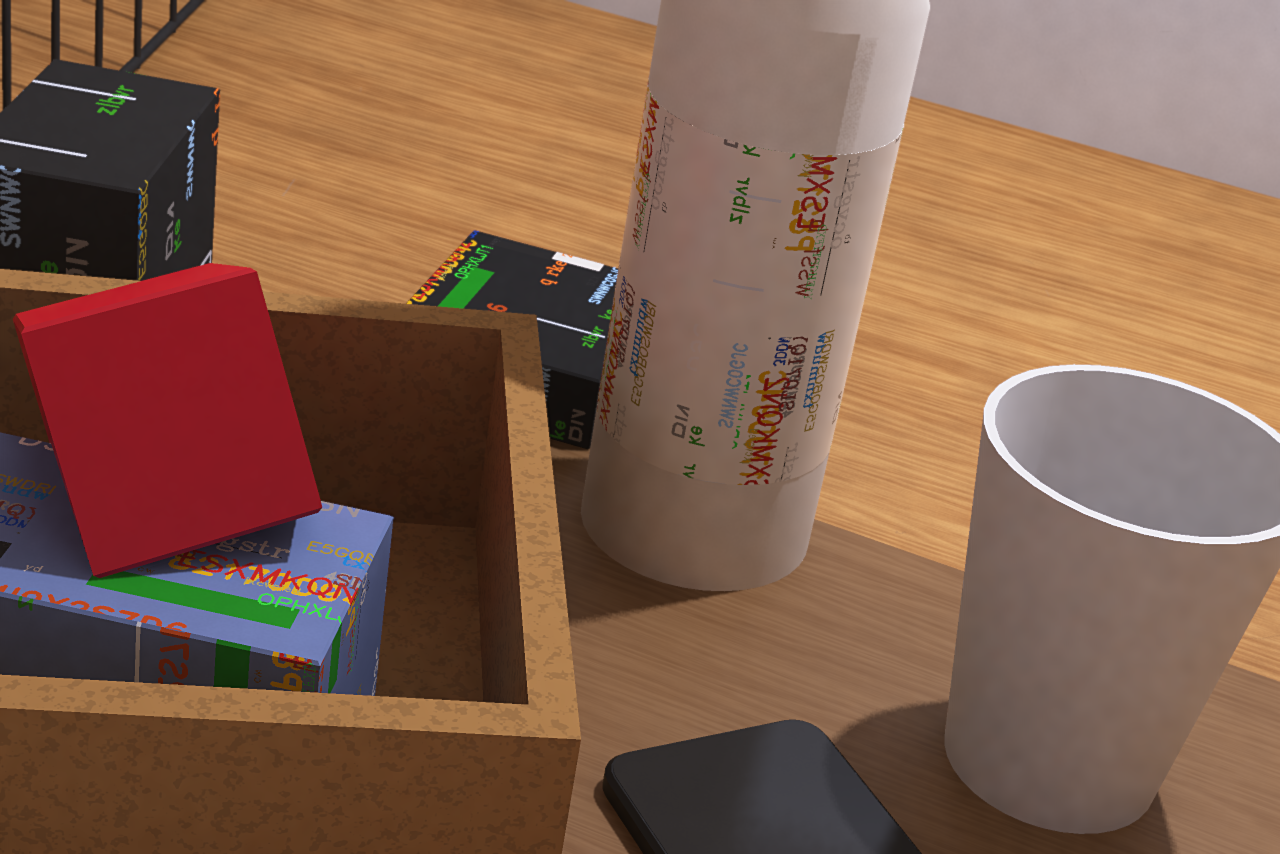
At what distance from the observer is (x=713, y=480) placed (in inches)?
25.10

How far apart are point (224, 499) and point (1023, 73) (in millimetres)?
631

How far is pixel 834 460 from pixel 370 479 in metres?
0.177

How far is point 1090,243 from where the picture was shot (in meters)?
0.938

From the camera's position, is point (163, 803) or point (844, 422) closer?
point (163, 803)

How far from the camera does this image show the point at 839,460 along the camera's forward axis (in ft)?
2.435

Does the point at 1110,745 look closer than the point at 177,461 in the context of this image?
No

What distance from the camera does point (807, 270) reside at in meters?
0.604

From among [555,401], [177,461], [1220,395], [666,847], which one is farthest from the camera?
[1220,395]

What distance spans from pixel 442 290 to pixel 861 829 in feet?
0.902

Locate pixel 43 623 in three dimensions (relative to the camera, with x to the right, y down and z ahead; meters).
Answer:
(-0.141, 0.047, 0.496)

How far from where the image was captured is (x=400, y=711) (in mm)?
469

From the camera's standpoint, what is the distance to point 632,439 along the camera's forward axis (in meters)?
0.643

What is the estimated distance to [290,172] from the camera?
0.879m

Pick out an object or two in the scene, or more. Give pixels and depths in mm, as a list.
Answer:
- block [168, 414]: 505 mm

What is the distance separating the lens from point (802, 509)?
2.165ft

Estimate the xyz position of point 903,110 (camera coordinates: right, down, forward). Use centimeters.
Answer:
(7.6, -9.1, 60.0)

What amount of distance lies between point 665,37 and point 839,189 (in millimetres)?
65
